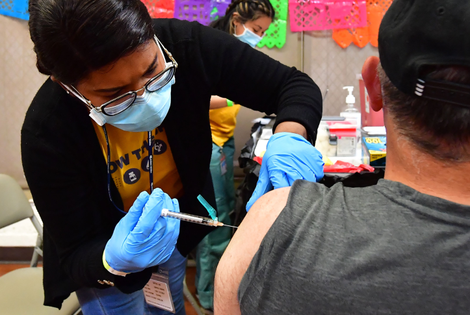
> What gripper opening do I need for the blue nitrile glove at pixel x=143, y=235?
roughly 0.09 m
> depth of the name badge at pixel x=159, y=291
0.90 m from the camera.
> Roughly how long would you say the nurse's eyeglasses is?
0.14 m.
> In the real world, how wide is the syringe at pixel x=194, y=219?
0.01 m wide.
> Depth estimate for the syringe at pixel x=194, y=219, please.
Somewhere near 0.76 m.
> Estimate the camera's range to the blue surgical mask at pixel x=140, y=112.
Approximately 0.72 m.
